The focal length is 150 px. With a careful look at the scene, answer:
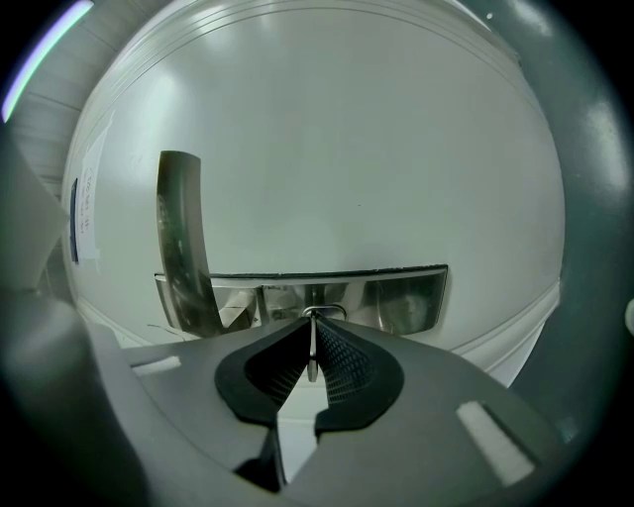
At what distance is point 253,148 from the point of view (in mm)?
95

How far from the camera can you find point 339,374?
78 millimetres

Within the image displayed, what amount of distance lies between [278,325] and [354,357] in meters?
0.051

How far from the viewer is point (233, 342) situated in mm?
65

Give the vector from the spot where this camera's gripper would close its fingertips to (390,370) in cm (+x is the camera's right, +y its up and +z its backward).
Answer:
(4.0, -0.2, 5.4)

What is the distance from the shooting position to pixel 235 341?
0.066 metres

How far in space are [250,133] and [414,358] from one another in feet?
0.583

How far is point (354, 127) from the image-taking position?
0.094 metres

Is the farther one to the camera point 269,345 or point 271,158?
point 271,158

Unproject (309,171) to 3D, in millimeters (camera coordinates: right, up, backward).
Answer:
(-6, 56, -101)

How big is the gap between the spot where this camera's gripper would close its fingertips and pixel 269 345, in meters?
0.043

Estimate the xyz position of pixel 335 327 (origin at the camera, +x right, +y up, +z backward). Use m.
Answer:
(0.012, -0.051, -0.091)

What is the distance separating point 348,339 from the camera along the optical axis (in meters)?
0.078

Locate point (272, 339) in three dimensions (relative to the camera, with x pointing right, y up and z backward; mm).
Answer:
(-24, -49, -73)

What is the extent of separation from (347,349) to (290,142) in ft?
0.460

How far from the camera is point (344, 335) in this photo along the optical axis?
0.082m

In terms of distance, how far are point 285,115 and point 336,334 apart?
15.6cm

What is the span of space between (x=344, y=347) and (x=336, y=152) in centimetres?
12.9

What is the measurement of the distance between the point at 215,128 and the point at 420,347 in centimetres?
20.9

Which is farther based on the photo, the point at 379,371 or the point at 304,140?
the point at 304,140

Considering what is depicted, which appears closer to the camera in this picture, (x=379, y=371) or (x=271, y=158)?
(x=379, y=371)

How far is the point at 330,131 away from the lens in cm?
9.3

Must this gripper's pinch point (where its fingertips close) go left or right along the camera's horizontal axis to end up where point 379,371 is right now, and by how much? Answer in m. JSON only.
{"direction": "right", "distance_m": 0.035}

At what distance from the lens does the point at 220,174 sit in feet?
0.320
